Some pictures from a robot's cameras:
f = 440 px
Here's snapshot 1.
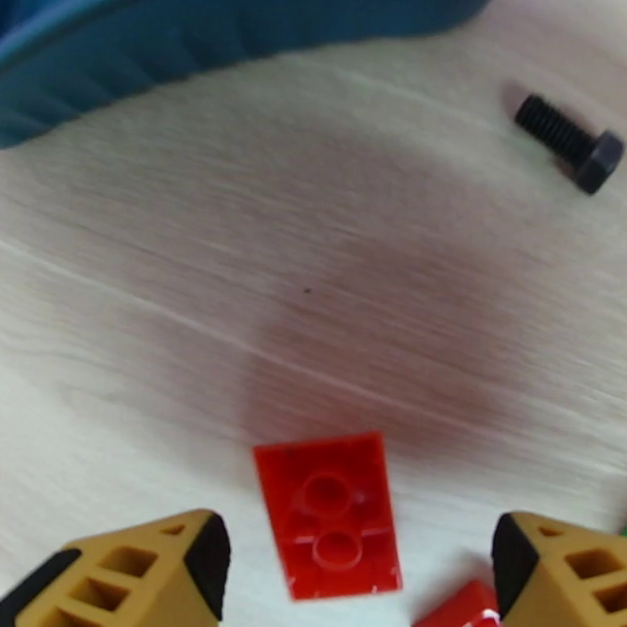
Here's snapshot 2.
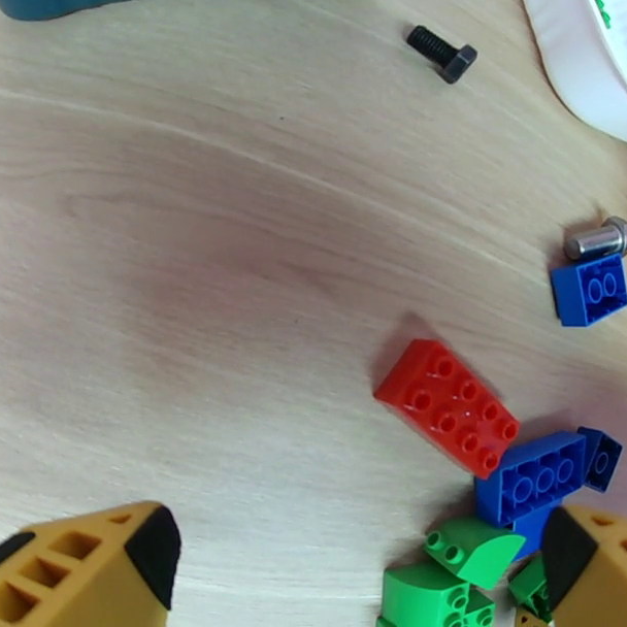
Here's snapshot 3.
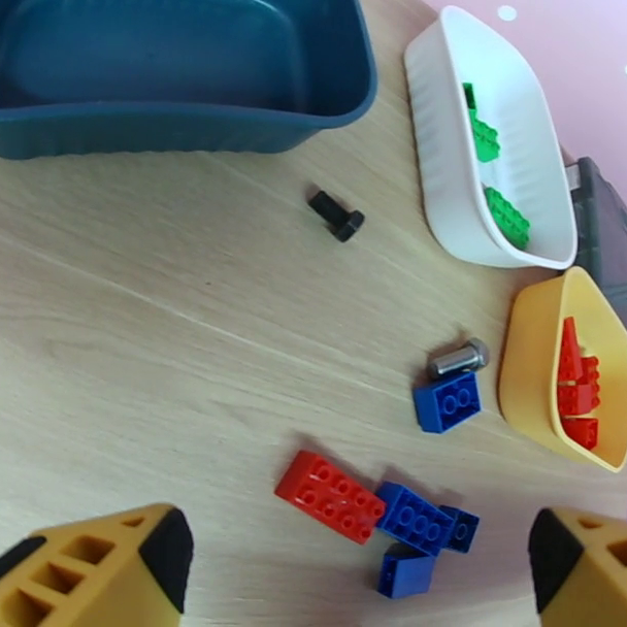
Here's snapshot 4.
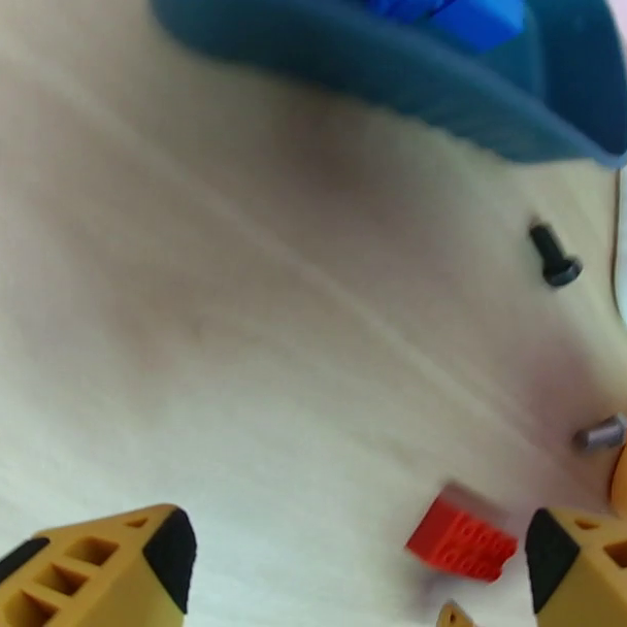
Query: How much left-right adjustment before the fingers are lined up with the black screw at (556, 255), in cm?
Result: right by 10.6 cm
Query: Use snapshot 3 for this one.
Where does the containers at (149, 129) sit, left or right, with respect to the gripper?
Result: left
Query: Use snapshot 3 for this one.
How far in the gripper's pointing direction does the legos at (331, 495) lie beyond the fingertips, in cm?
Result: 10.3 cm
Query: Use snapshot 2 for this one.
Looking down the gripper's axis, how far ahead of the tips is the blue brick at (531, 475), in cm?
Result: 7.7 cm
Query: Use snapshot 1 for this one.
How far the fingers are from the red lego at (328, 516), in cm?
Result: 1.5 cm
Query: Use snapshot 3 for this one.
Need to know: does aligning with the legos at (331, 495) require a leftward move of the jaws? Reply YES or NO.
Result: YES
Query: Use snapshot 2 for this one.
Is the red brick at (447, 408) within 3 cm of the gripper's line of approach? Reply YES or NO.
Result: NO
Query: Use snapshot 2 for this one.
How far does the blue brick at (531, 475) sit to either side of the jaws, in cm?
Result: right by 8.4 cm
